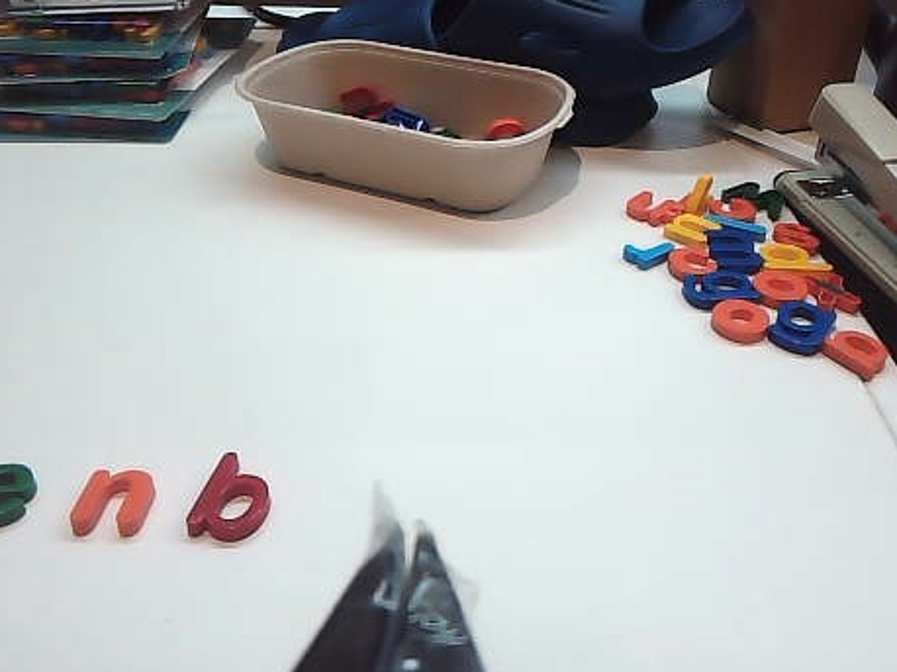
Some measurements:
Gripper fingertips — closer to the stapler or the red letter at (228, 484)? It's the red letter.
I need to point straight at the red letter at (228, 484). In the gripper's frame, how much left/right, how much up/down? It's 3.2 inches left and 6.0 inches down in the gripper's frame.
